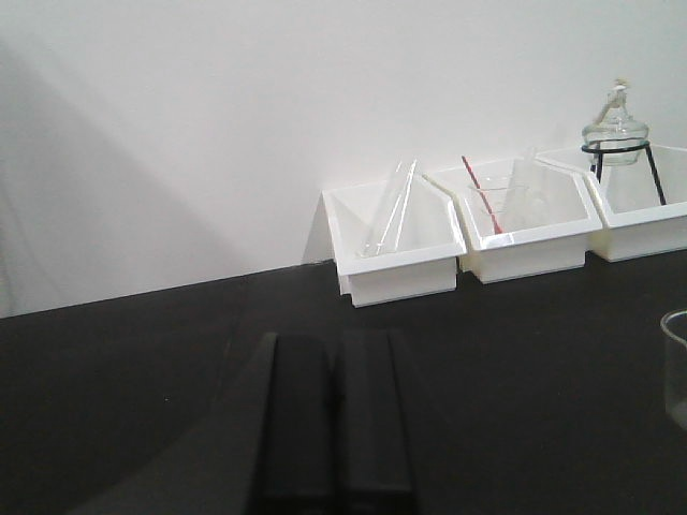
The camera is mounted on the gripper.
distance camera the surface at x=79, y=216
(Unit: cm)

81.1 cm

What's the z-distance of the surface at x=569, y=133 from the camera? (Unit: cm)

84.0 cm

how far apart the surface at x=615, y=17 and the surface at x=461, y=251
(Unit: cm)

47.1 cm

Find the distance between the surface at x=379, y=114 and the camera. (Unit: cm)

80.5 cm

